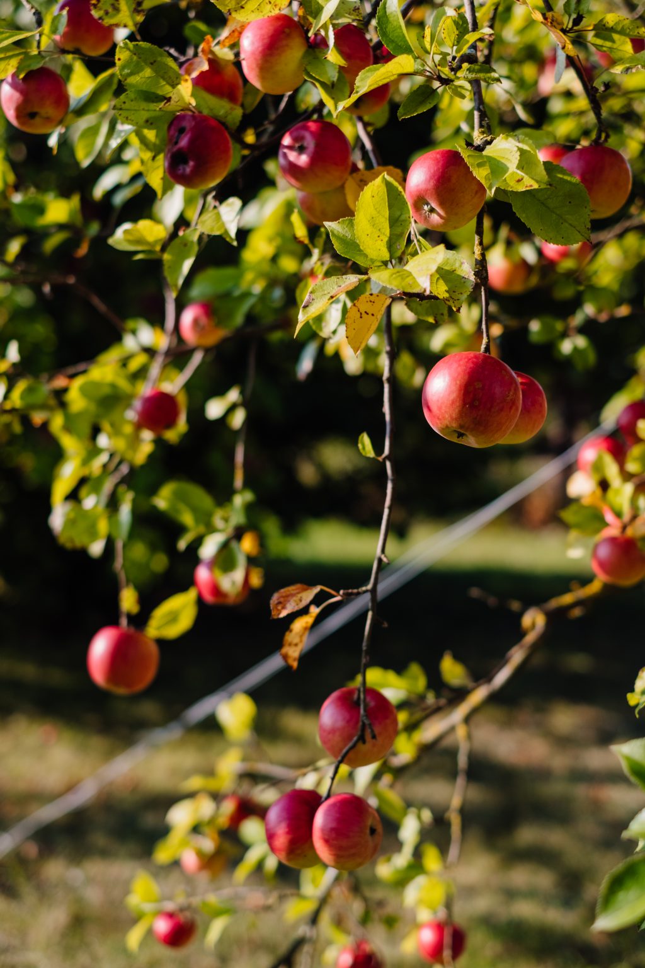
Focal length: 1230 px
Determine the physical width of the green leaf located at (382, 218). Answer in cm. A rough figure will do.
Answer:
4 cm
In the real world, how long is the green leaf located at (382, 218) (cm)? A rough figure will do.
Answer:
6 cm
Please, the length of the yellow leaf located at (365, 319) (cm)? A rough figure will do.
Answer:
4 cm
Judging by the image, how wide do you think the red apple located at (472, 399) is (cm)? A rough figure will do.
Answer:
7 cm
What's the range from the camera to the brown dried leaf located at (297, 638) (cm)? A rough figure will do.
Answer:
103 cm
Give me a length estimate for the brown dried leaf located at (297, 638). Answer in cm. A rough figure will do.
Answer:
5 cm
